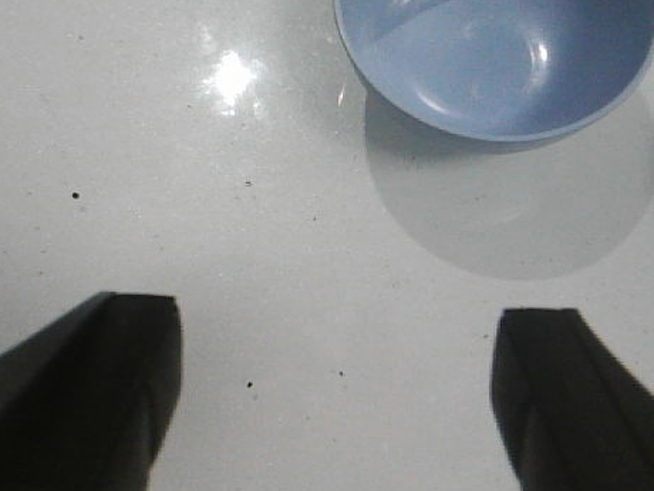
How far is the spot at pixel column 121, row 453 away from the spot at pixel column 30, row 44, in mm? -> Estimated: 310mm.
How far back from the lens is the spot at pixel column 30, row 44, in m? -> The spot at pixel column 30, row 44 sits about 0.340m away.
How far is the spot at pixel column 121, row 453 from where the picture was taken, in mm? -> Somewhere near 82mm.
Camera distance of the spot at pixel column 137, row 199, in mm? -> About 316mm from the camera.
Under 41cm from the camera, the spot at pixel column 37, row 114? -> yes
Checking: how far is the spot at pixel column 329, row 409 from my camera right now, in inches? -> Maybe 11.4in.
